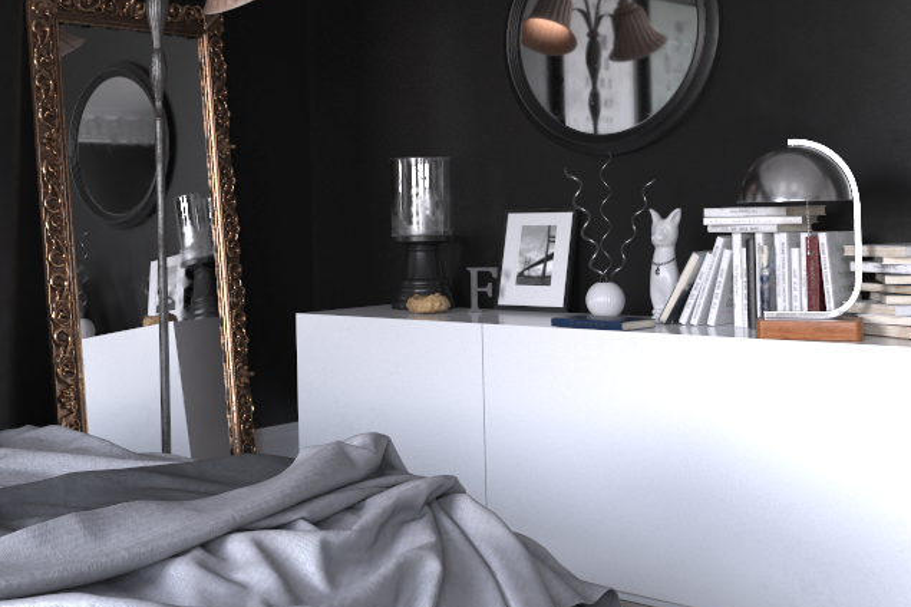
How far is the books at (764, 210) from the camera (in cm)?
419.9
